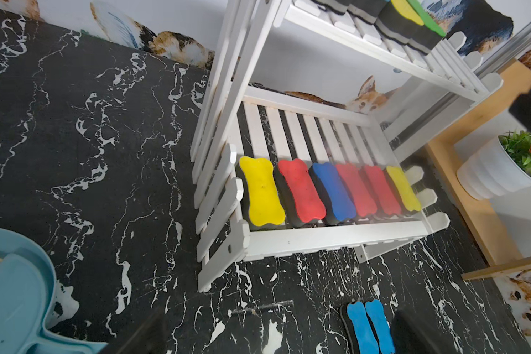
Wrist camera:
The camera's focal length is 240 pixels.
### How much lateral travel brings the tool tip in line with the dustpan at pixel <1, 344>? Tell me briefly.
9.1 inches to the left.

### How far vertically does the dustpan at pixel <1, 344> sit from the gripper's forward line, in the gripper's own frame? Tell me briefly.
A correction of 4.4 inches down.

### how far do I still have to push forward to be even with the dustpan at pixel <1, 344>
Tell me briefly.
That'd be 2.3 inches.

